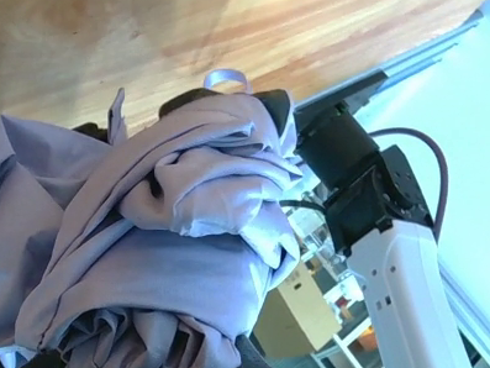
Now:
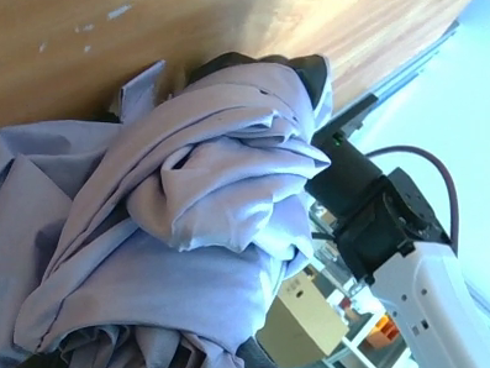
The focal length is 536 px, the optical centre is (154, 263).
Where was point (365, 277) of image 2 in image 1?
[344, 249]
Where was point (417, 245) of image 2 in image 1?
[396, 223]
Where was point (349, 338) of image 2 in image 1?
[341, 337]
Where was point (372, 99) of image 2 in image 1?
[381, 76]
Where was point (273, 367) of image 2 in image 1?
on the gripper
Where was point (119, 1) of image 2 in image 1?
out of view
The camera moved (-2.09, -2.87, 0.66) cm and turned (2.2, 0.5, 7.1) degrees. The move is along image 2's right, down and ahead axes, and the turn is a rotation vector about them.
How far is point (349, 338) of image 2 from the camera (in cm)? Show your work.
Match in image 1: (341, 337)
Lens distortion: small
Corrected for the turn = (341, 337) rotated by (-2.2, -0.5, -7.1) degrees = (346, 334)
Shift in y = 334 - 338 = -4 px, too small to triangulate
Depth ≈ 325.6 cm
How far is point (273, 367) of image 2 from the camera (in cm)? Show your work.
Match in image 1: it moves with the camera, so can't triangulate
Depth ≈ 10.5 cm
